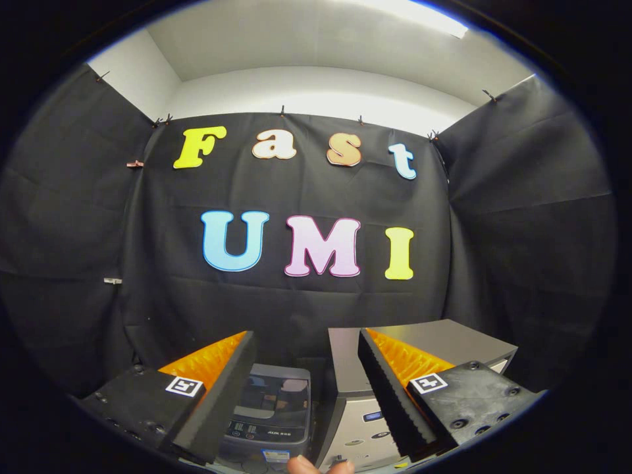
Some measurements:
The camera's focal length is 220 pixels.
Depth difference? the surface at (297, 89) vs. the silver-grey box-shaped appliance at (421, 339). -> About 32.7 in further away.
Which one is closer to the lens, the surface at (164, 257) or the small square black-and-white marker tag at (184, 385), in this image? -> The small square black-and-white marker tag at (184, 385) is nearer the lens.
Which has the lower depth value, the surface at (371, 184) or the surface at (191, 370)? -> Looks like the surface at (191, 370).
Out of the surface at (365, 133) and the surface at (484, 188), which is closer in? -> The nearer one is the surface at (484, 188).
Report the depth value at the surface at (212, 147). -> Estimated at 39.5 in.
